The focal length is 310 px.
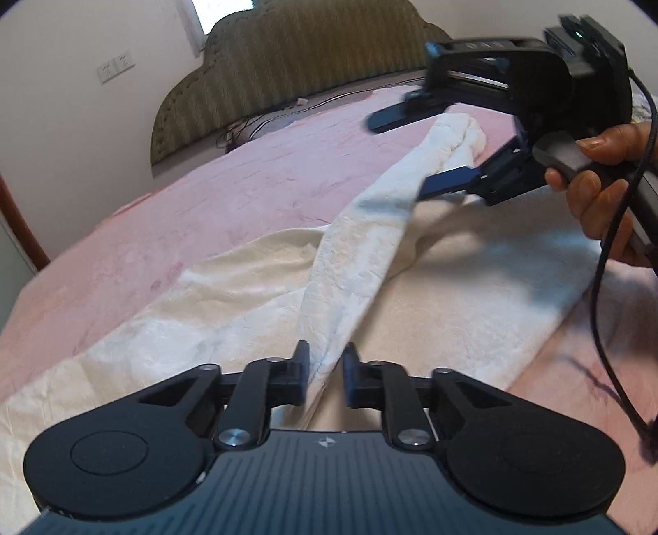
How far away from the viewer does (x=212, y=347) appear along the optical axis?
18.2 cm

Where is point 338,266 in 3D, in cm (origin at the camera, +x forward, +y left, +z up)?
(17.6, -0.7, 0.6)

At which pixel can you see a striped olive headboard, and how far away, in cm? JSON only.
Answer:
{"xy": [296, 62], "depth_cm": 133.4}

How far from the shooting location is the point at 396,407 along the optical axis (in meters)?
0.073

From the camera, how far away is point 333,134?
0.583m

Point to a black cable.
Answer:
(601, 263)

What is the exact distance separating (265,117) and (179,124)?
42.6 centimetres

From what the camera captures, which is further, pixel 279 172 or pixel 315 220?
pixel 279 172

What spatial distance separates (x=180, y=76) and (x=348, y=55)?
3.118 feet

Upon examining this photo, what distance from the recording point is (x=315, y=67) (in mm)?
1400

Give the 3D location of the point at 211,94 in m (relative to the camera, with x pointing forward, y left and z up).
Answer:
(1.217, 0.549, 0.877)

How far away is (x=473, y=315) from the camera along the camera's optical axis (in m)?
0.184

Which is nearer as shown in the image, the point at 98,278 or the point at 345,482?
the point at 345,482

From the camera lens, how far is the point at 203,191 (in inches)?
20.45

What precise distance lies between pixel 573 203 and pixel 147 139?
5.183ft

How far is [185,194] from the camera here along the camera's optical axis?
0.540 meters

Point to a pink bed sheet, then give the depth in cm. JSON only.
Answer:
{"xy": [230, 181], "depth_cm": 51.7}

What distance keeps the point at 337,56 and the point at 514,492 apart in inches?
74.50

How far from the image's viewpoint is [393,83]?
158.4 cm
